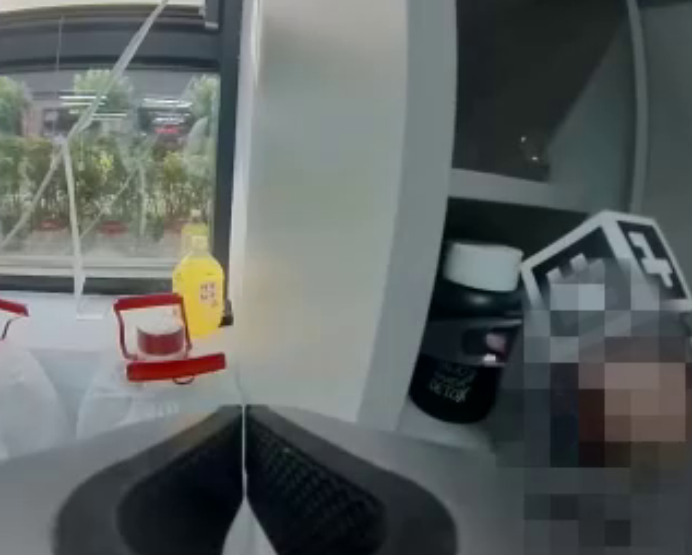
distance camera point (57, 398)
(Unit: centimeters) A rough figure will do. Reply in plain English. 33 cm.
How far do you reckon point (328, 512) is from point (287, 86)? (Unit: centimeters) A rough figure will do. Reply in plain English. About 35 cm apart.
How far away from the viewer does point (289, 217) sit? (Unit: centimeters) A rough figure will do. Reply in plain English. Point (289, 217) sits about 31 cm away.
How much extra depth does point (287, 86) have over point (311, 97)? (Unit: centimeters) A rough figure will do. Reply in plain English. 6 cm.
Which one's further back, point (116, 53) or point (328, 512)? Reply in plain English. Farther: point (116, 53)
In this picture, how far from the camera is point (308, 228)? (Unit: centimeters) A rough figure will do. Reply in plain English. About 27 cm from the camera.
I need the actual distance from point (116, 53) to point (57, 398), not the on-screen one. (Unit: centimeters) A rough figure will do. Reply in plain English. About 74 cm.
